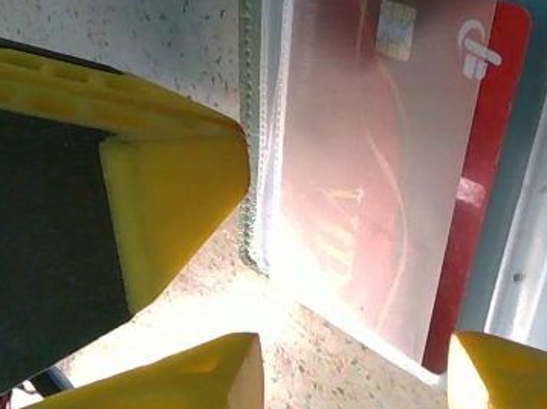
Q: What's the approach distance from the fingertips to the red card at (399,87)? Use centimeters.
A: 4.6 cm
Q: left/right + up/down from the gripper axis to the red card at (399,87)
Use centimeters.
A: 0.9 cm right, 2.8 cm up
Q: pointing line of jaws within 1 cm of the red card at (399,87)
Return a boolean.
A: false
